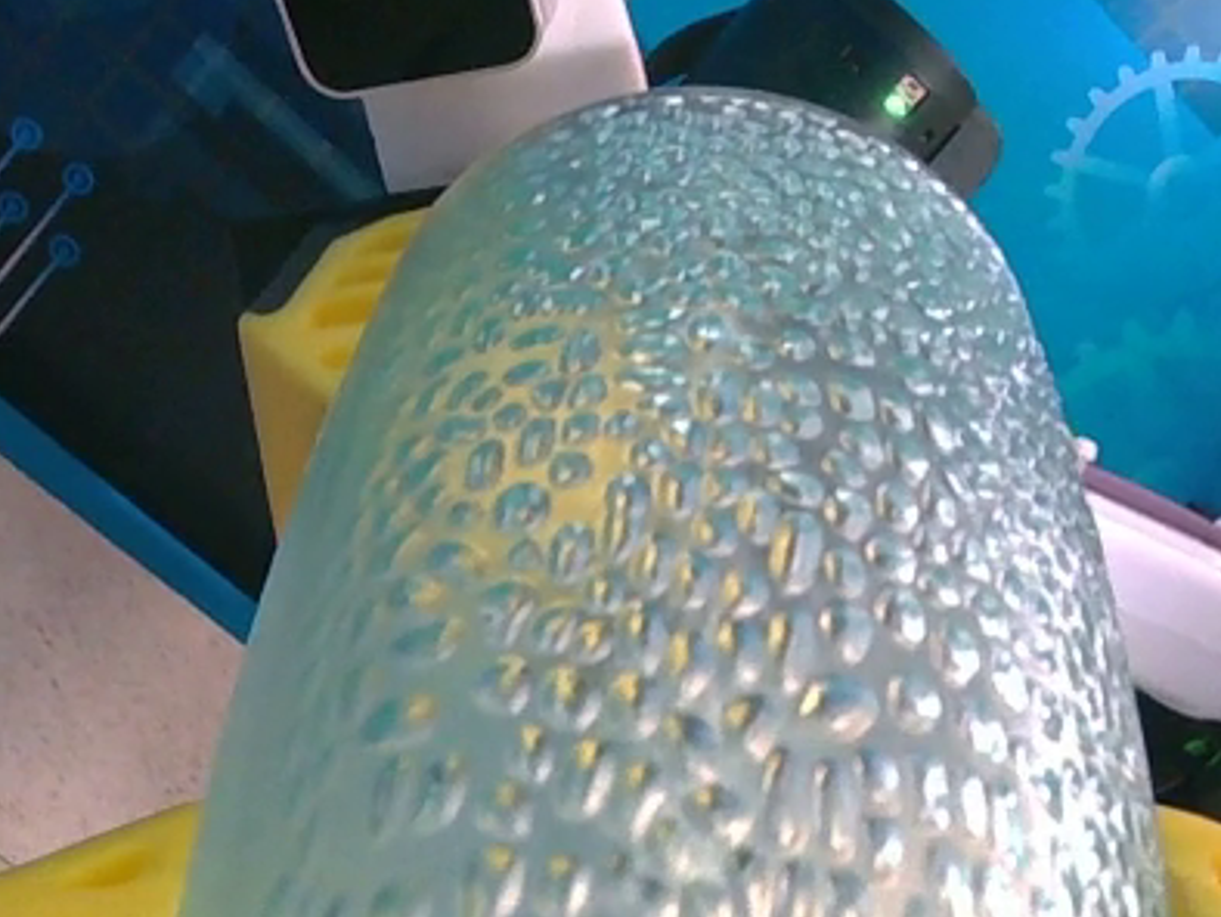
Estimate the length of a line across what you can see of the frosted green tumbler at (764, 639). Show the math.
True size ≈ 5.7 cm
Edge pixels: (252, 639), (1120, 639)
Size in the image = 1120 − 252 = 868 px
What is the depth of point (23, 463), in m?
0.690
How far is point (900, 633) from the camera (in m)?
0.067
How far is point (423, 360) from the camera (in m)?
0.087
